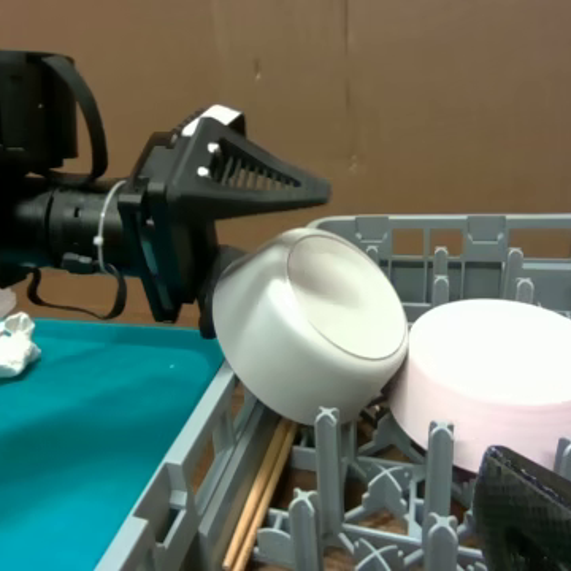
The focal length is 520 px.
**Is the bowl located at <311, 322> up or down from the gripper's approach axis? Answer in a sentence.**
In the gripper's frame, pointing straight at the bowl located at <311, 322> requires the gripper to move down.

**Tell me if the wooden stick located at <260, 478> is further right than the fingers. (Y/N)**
Y.

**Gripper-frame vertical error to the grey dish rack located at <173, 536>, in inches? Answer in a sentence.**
The up/down move of the end effector in its own frame that lines it up with the grey dish rack located at <173, 536> is 4.3 in down.

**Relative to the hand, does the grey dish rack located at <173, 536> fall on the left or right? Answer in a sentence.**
To line up with the grey dish rack located at <173, 536>, the gripper must shift left.

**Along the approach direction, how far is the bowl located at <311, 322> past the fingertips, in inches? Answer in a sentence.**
For the fingertips to be even with the bowl located at <311, 322>, the arm must advance 6.4 in.

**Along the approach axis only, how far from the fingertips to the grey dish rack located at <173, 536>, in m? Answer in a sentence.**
In the pointing direction, the distance still to close between the jaws and the grey dish rack located at <173, 536> is 0.075 m.

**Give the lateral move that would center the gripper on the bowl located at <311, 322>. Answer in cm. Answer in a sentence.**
The left-right offset of the bowl located at <311, 322> with respect to the end effector is 4.3 cm to the right.

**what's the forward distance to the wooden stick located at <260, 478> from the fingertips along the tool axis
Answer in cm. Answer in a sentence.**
Only counting the approach direction, the wooden stick located at <260, 478> is forward of the fingertip plane by 14.8 cm.

